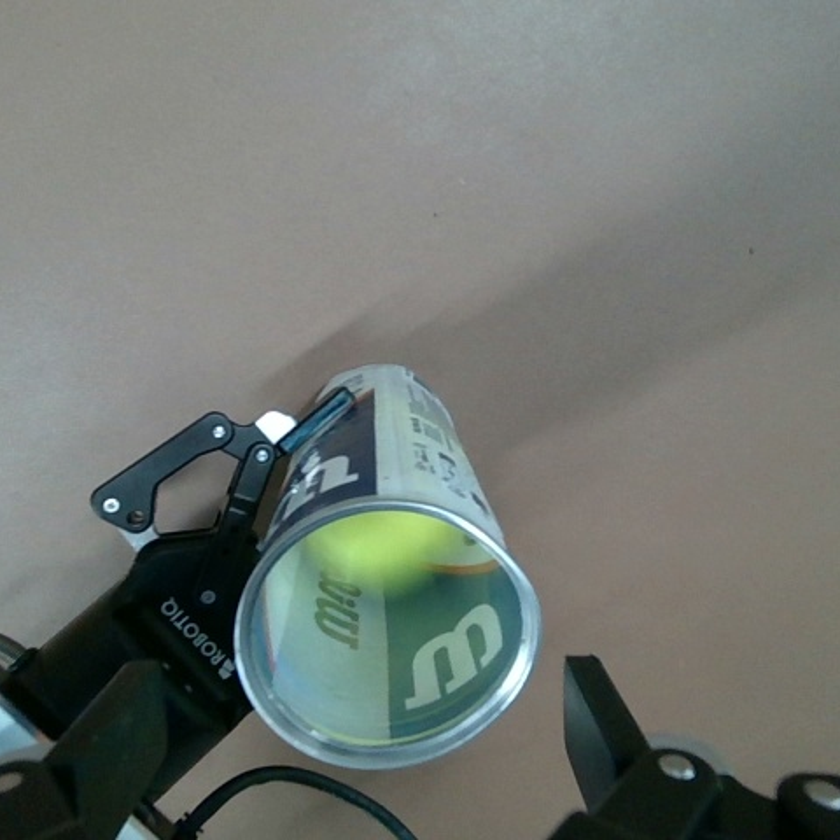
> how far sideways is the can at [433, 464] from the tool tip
I'd say 18 millimeters to the right.
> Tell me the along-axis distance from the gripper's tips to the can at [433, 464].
42 millimeters along the approach axis.
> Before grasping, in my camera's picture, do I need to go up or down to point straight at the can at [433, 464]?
Move the hand up.
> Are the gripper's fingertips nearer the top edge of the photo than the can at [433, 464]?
No.
